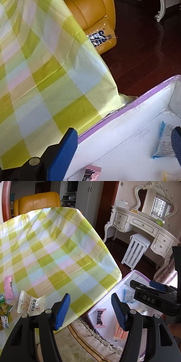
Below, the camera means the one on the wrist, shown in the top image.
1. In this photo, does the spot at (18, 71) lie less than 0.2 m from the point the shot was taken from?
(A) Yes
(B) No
B
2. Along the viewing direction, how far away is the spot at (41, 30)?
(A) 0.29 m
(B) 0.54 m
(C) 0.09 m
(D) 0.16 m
A
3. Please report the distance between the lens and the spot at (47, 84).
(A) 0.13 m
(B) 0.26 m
B
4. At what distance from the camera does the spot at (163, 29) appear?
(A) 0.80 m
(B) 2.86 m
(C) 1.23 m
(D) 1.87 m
C
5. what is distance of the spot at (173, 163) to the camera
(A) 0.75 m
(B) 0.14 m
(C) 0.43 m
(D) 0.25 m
D
